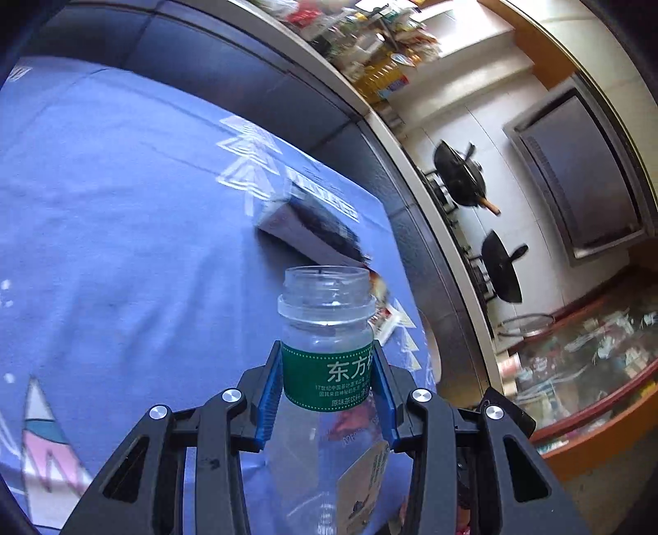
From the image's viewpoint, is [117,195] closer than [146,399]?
No

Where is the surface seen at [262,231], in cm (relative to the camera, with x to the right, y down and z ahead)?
(-6.4, -5.2, 24.7)

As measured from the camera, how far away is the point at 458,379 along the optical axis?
29.29 inches

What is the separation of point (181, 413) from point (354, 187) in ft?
1.650

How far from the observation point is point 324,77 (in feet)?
1.705

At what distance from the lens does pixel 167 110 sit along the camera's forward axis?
190 mm

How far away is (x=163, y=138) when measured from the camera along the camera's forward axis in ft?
0.587

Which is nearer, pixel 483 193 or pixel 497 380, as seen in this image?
pixel 497 380

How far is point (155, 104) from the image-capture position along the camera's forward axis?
0.583 feet

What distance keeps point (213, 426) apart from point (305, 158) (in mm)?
423

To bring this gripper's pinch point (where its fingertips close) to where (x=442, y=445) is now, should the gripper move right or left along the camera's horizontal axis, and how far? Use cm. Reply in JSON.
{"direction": "right", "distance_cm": 3.2}

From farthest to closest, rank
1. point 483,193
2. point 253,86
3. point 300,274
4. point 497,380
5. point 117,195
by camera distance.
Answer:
1. point 483,193
2. point 497,380
3. point 253,86
4. point 117,195
5. point 300,274

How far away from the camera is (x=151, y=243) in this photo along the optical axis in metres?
0.149

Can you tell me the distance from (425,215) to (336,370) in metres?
0.732

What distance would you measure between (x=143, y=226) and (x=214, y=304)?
3.23 inches

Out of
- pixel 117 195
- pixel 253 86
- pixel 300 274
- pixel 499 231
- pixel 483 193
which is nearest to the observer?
pixel 300 274

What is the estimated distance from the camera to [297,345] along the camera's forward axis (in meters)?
0.095

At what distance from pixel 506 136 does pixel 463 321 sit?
36.22 inches

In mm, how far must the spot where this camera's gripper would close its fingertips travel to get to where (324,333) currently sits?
41

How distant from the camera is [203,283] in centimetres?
17.5

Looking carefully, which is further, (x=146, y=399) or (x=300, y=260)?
(x=300, y=260)

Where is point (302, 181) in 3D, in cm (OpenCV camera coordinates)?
(-3.4, -15.1, 35.4)

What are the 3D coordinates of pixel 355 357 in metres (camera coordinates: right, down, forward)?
(0.012, 0.028, 0.095)

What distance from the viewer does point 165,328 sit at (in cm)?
13.8

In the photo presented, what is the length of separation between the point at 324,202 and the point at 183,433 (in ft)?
1.195

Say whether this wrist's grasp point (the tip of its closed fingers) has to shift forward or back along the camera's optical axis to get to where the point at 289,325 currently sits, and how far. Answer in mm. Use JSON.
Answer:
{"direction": "back", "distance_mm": 33}

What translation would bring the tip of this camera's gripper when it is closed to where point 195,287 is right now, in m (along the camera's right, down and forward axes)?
(-0.095, -0.032, 0.037)
